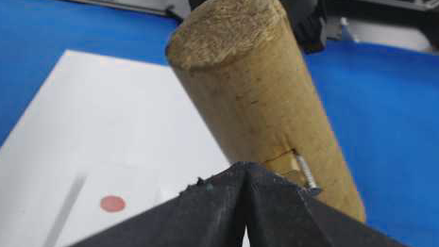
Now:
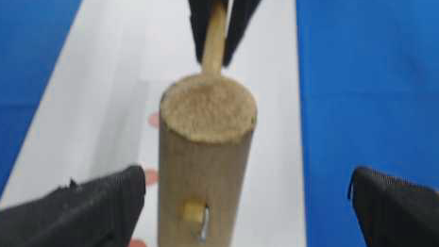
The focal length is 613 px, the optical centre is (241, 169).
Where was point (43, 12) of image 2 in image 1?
[10, 75]
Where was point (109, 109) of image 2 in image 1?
[60, 183]
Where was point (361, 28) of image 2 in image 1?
hidden
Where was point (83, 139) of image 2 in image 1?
[28, 210]
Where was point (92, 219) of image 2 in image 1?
on the gripper
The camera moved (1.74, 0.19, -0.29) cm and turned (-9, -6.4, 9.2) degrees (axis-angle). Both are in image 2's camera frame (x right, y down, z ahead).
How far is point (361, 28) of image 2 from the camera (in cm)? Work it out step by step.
Match in image 1: hidden, so can't triangulate
Estimated depth ≈ 60.4 cm
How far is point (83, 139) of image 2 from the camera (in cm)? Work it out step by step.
Match in image 1: (28, 210)
Lens distortion: small
With the camera's turn undone = (28, 210) rotated by (9, 6.4, -9.2) degrees = (104, 141)
Shift in x = 104 - 83 = 21 px
Pixels from centre = 104 - 241 = -137 px
Depth = (focal length * move right - pixels from centre * move ahead) / shift = (613 * 1.74 - (-137) * (-0.29)) / 21 = (1066.62 - 39.73) / 21 = 1026.89 / 21 = 48.9 cm
